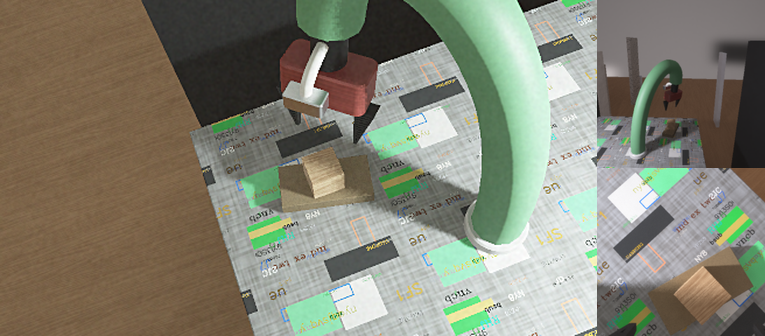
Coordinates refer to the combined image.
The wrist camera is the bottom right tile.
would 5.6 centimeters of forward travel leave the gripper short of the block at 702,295 yes
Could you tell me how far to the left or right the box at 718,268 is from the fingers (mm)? 36 millimeters to the right
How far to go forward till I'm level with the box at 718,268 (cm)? roughly 14.5 centimeters
